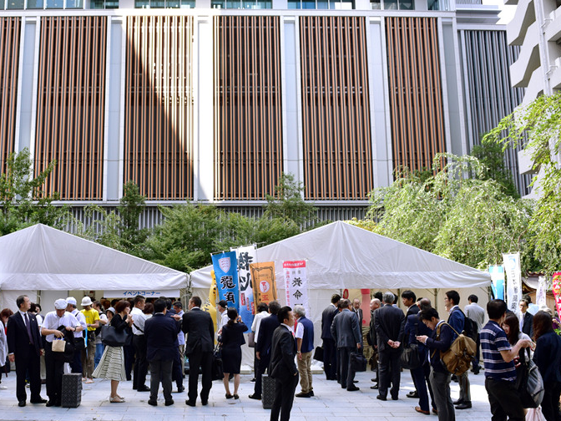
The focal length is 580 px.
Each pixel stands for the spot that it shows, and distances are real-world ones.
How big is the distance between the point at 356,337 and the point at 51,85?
29.0 meters

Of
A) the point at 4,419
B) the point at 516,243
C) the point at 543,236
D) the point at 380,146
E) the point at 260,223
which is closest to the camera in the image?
the point at 4,419

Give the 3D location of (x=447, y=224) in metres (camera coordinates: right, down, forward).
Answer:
(5.29, 0.44, 18.57)

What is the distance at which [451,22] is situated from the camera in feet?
123

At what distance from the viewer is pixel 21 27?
112 ft

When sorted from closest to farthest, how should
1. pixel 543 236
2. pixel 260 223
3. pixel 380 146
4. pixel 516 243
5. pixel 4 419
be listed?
pixel 4 419 → pixel 543 236 → pixel 516 243 → pixel 260 223 → pixel 380 146

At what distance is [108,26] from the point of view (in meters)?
35.0

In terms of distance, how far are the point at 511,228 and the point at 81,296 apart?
1435cm

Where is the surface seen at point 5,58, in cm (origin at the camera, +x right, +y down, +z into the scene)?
(-1649, -914, 3401)

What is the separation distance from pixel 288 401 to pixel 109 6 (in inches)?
1388

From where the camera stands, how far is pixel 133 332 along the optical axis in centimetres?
1062

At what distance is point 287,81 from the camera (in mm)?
35246

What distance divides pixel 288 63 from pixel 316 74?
1.89 metres

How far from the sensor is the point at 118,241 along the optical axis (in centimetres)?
2647

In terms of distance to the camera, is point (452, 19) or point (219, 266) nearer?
point (219, 266)

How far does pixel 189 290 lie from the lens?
1382cm

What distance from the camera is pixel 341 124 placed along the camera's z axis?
35.3m

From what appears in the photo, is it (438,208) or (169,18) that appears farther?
(169,18)

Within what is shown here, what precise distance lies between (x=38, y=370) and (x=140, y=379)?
2.33 m

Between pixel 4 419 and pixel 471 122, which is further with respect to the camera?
pixel 471 122

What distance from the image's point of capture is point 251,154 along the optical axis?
34.5 metres

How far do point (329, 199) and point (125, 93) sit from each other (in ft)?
45.0

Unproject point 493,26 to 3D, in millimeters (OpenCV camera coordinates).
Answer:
(14825, -12812, 41317)
